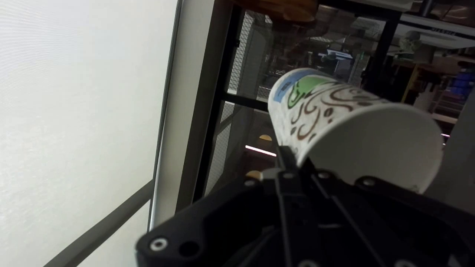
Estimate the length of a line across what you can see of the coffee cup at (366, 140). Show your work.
Actual size ≈ 12.3 cm
Endpoints: (267, 103), (439, 168)
Size in pixels = √((439 − 267)² + (168 − 103)²) = 184 px
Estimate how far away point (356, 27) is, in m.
1.173
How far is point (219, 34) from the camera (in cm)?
107.6
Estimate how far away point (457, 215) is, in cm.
9.8
